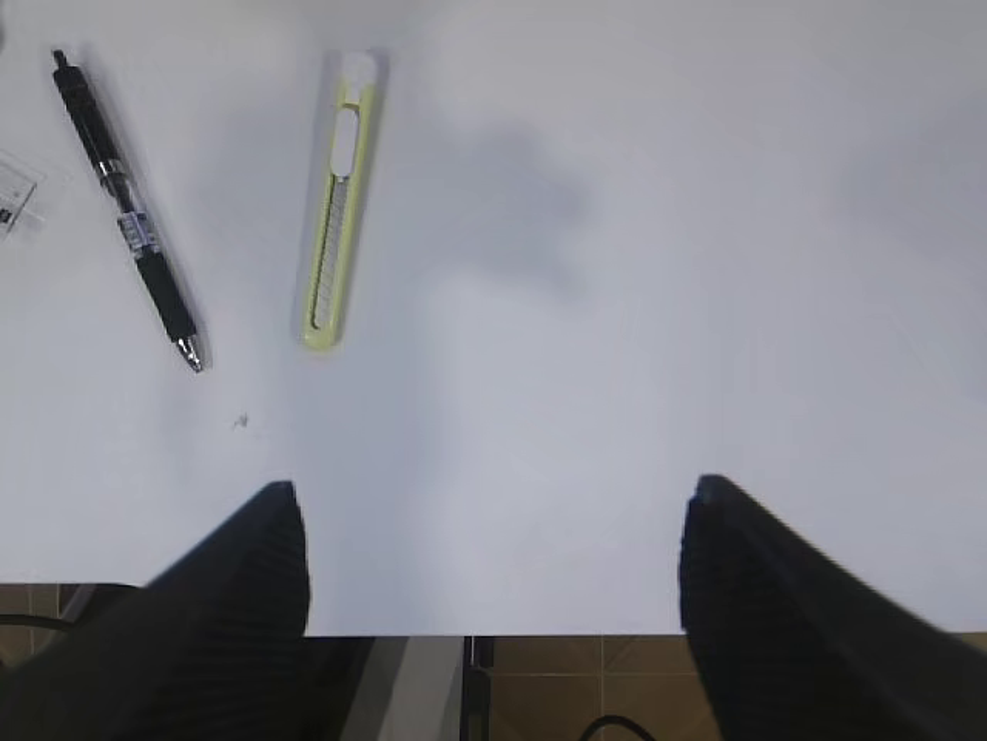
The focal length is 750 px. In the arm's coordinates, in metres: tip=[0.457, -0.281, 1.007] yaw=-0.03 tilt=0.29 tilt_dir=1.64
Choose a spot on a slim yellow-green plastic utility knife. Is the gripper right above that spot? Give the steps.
Slim yellow-green plastic utility knife: at (336, 224)
Spot straight below the gripper: (495, 334)
Error right in the image ≈ -0.067 m
Error up in the image ≈ 0.048 m
Image right, in the arm's axes = (cos(yaw), sin(yaw)) = (cos(-0.03), sin(-0.03)) = (1.000, -0.030)
Image up, in the arm's axes = (-sin(yaw), cos(yaw)) = (0.030, 1.000)
Move = error right * image right + error up * image up = -0.067 * (1.000, -0.030) + 0.048 * (0.030, 1.000) = (-0.066, 0.050) m
Goal = tip + move = (0.457, -0.281) + (-0.066, 0.050) = (0.391, -0.231) m
Distance to move = sqrt((-0.066)^2 + 0.050^2) = 0.083 m
Lined up (within 0.02 m)? 0.083 >= 0.02, so no
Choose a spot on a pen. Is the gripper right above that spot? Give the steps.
Pen: at (80, 104)
Spot straight below the gripper: (495, 334)
Error right in the image ≈ -0.172 m
Error up in the image ≈ 0.097 m
Image right, in the arm's axes = (cos(yaw), sin(yaw)) = (cos(-0.03), sin(-0.03)) = (1.000, -0.030)
Image up, in the arm's axes = (-sin(yaw), cos(yaw)) = (0.030, 1.000)
Move = error right * image right + error up * image up = -0.172 * (1.000, -0.030) + 0.097 * (0.030, 1.000) = (-0.169, 0.102) m
Goal = tip + move = (0.457, -0.281) + (-0.169, 0.102) = (0.288, -0.179) m
Distance to move = sqrt((-0.169)^2 + 0.102^2) = 0.197 m
Lined up (within 0.02 m)? 0.197 >= 0.02, so no
